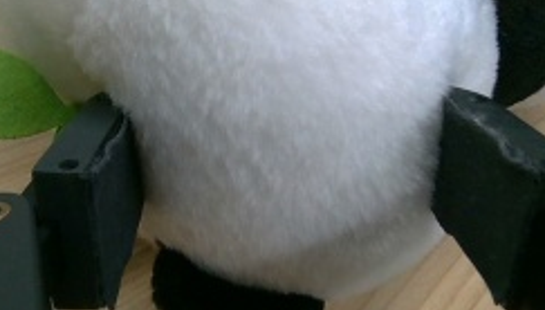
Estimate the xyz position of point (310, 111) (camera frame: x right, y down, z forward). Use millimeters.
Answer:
(7, -8, 93)

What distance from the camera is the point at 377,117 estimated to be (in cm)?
9.7

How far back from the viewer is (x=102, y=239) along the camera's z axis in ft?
0.237

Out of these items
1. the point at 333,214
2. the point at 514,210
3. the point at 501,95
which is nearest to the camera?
the point at 514,210

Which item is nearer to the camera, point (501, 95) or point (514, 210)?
point (514, 210)

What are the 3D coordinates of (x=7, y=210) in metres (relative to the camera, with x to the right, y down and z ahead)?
(-0.038, 0.008, 0.068)

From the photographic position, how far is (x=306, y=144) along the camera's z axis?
9.5 cm

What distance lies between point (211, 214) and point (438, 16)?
6.1 centimetres

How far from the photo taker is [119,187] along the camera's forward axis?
0.079m

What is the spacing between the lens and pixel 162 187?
89 mm

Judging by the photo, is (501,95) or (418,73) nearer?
(418,73)

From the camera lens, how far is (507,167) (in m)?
0.074

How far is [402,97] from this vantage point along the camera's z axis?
0.086 metres

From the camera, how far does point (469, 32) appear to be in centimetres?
9.6

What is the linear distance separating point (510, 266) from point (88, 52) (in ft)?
0.257

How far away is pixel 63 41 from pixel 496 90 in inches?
4.25

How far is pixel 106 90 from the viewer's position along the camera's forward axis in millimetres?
88

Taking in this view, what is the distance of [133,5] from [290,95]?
36 millimetres

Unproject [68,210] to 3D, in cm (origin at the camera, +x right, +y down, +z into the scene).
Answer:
(-3.0, 0.8, 6.9)

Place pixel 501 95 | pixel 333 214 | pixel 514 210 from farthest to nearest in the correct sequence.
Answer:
pixel 501 95 > pixel 333 214 > pixel 514 210

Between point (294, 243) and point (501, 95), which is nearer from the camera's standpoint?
point (294, 243)

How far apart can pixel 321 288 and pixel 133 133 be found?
5.5cm

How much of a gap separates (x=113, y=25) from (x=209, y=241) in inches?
1.94
